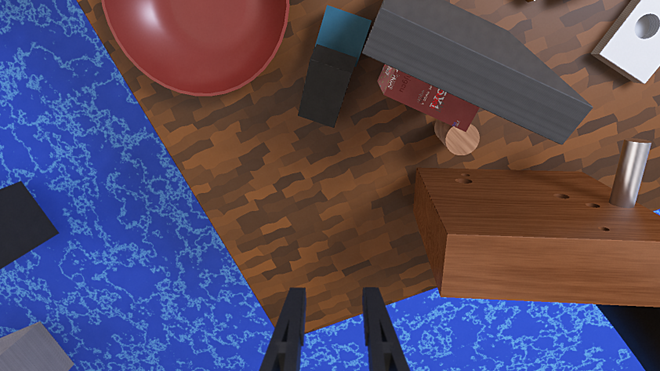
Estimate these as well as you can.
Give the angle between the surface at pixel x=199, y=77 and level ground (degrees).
46
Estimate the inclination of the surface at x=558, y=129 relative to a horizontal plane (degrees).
13
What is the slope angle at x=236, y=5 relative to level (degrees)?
0
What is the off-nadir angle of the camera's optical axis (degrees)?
19
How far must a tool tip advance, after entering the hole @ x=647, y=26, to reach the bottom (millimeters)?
15
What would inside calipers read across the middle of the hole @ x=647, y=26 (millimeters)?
23
